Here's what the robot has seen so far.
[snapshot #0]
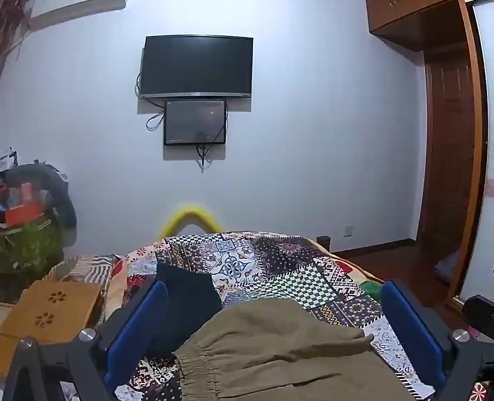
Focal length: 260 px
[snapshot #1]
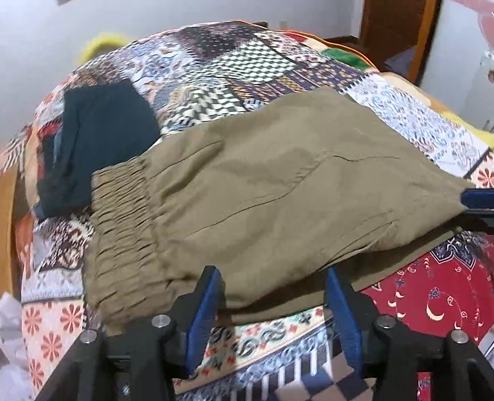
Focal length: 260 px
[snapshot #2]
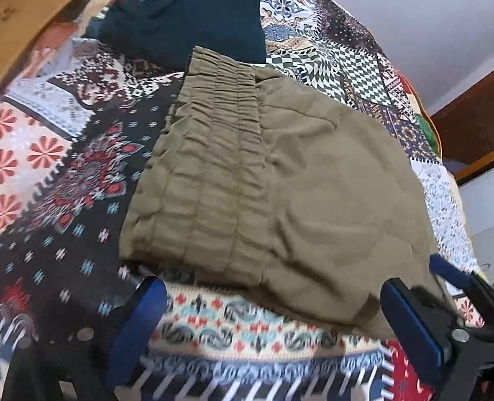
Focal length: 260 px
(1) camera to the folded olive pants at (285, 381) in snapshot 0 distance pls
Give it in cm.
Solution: 31
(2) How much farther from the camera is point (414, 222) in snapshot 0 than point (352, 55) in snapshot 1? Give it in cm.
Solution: 171
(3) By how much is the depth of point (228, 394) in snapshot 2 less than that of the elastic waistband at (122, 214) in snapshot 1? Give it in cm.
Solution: 10
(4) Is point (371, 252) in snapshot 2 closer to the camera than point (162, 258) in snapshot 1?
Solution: Yes.
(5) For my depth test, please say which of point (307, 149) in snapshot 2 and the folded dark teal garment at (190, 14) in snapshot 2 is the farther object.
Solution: folded dark teal garment at (190, 14) in snapshot 2
